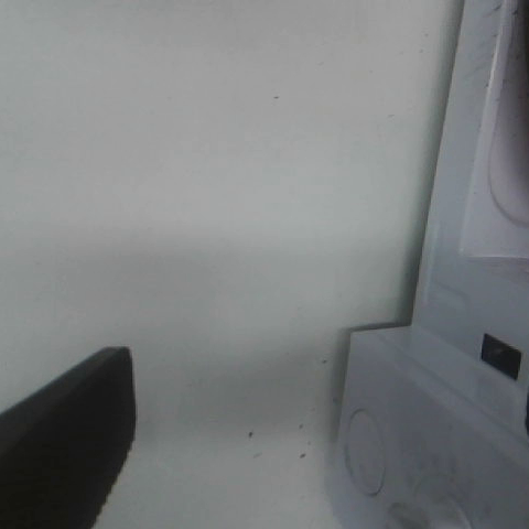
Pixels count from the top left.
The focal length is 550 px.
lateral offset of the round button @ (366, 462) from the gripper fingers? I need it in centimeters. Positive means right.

+1.7

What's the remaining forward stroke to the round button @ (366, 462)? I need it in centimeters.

9.9

